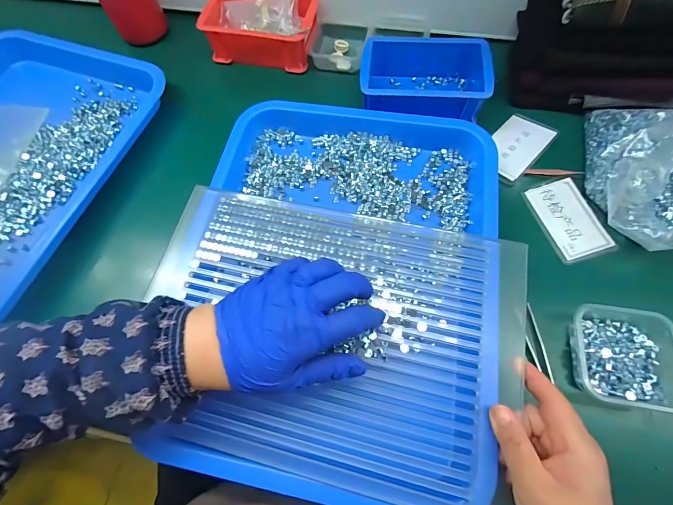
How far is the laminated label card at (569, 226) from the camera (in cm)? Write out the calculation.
Edge pixels: (545, 183), (590, 257)
Physical size ≈ 9.5 cm
Apparent size = √((590 - 545)² + (257 - 183)²) = 87 px
Focal length ≈ 330 px
Depth = focal length × physical size / apparent size = 330 × 9.5 / 87 = 36.0 cm
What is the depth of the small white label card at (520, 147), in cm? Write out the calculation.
Edge pixels: (544, 125), (500, 176)
Physical size ≈ 8.1 cm
Apparent size = √((544 - 500)² + (176 - 125)²) = 67 px
Depth = focal length × physical size / apparent size = 330 × 8.1 / 67 = 39.9 cm
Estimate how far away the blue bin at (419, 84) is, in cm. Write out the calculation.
Edge pixels: (359, 77), (494, 81)
Physical size ≈ 16.8 cm
Apparent size = √((494 - 359)² + (81 - 77)²) = 135 px
Depth = focal length × physical size / apparent size = 330 × 16.8 / 135 = 41.1 cm
